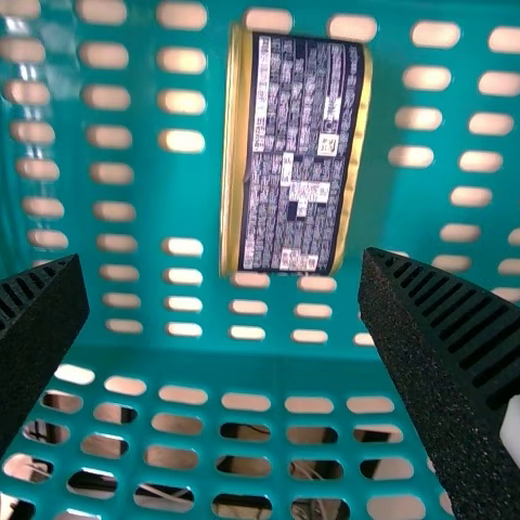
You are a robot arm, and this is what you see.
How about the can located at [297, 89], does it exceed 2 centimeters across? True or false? True
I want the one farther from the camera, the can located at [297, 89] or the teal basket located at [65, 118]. The teal basket
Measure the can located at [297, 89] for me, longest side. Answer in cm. About 8.6 centimeters
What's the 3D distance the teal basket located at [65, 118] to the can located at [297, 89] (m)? About 0.118 meters
